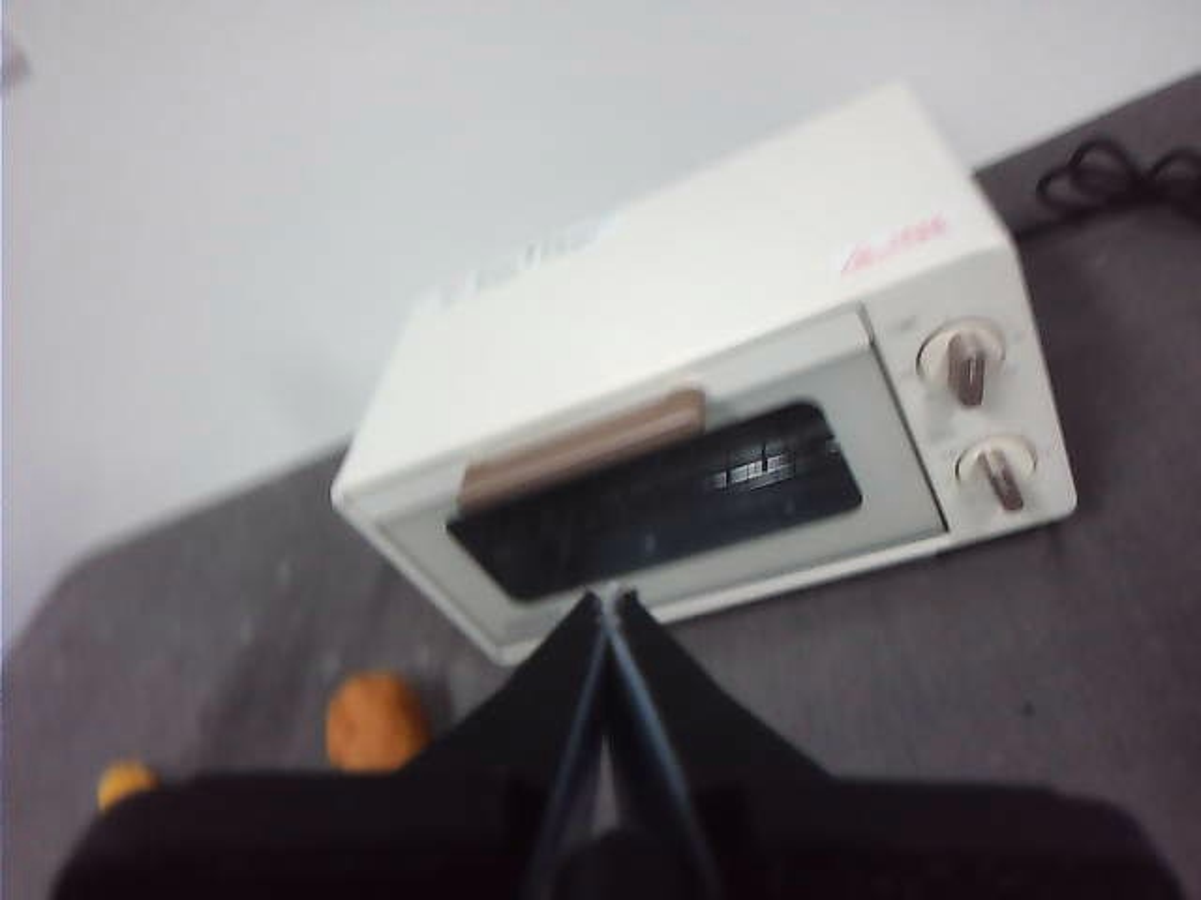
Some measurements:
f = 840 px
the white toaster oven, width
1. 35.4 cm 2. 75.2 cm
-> 1.
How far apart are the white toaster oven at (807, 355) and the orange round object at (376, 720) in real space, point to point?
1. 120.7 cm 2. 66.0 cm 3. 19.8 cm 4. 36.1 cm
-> 4.
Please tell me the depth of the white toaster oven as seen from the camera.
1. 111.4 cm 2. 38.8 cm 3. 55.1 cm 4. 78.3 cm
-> 2.
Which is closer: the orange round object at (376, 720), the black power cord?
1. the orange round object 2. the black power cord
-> 1.
